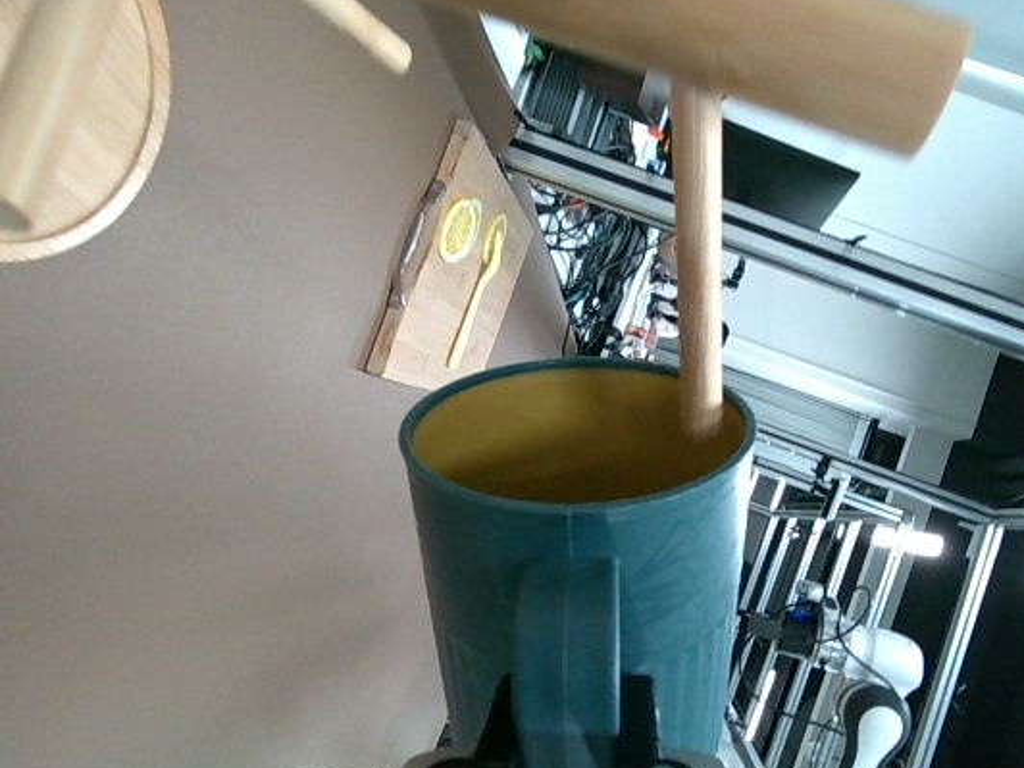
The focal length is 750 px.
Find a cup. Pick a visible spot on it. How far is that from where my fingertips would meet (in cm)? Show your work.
Where the fingertips would meet: pixel (575, 715), depth ≈ 16.4 cm
Cup: pixel (584, 526), depth ≈ 12.7 cm
Forward = object depth − fingertip depth = 12.7 − 16.4 = -3.7 cm
Right of the fingertips ≈ 0.4 cm
Down from the fingertips ≈ -4.6 cm
Distance = √(forward² + right² + down²) = √((-3.7)² + 0.4² + (-4.6)²) = 5.9 cm
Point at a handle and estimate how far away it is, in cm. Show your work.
Location: (566, 626)
Edge pixels: (516, 722), (618, 722)
Size in pixels = 618 − 516 = 102 px
Physical size ≈ 1.6 cm
Depth = focal length × physical size / size in pixels = 750 × 1.6 / 102 = 11.8 cm
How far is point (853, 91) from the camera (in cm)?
12.6
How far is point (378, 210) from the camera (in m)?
0.572
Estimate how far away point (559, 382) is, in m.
0.189
